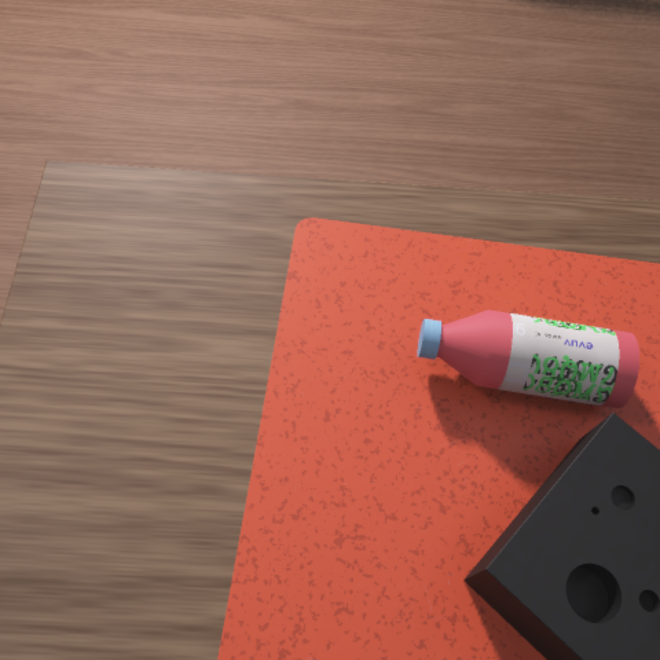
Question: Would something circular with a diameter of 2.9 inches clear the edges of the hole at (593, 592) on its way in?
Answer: no

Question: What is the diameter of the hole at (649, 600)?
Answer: roughly 0.5 inches

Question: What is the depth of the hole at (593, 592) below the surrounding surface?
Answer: roughly 0.8 inches

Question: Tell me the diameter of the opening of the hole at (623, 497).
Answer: roughly 0.6 inches

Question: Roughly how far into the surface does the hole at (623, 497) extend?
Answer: roughly 0.2 inches

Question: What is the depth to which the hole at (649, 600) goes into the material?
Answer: roughly 0.4 inches

